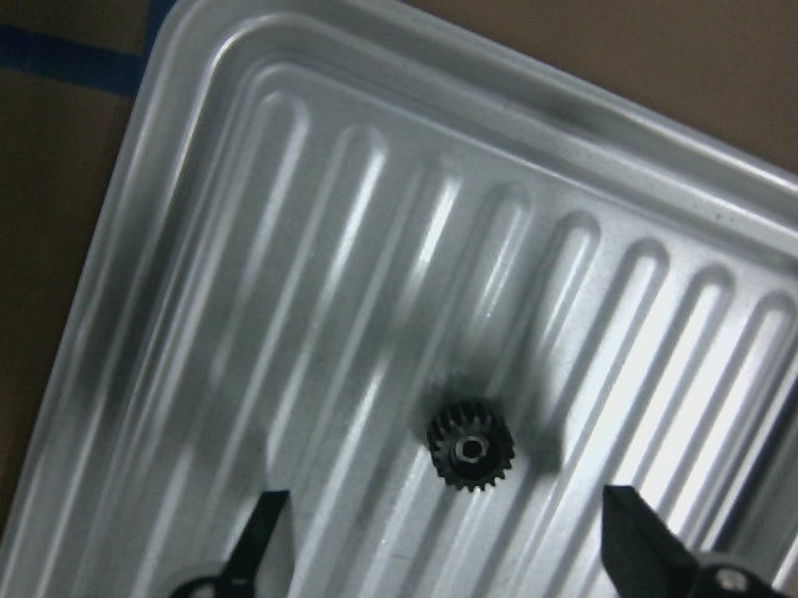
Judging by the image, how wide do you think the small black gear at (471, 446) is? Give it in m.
0.021 m
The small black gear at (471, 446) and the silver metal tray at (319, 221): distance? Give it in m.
0.071 m
